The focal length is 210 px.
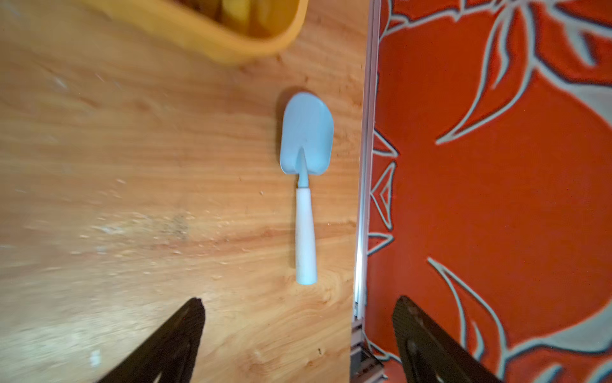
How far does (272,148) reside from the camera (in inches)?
9.45

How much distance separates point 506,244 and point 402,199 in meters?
0.13

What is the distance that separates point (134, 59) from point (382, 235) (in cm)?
37.8

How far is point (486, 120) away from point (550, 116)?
2.00 inches

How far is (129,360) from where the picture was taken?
0.208ft

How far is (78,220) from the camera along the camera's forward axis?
159 mm

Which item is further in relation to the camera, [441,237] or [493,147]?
[441,237]

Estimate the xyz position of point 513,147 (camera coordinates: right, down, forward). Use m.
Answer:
(0.234, -0.040, 0.234)

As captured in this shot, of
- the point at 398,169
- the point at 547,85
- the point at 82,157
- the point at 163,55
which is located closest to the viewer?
the point at 82,157

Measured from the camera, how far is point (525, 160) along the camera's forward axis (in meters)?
0.23

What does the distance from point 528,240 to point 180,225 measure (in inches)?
13.77

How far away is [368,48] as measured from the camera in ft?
1.13

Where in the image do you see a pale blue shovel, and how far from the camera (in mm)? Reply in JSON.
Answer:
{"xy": [305, 232], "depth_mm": 247}

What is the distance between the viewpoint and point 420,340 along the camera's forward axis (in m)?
0.08

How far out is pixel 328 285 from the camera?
29.9 centimetres

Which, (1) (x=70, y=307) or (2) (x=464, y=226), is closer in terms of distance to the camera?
(1) (x=70, y=307)

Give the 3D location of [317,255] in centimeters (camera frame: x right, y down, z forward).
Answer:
(2.5, 8.5, 28.6)

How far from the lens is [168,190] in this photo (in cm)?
18.9
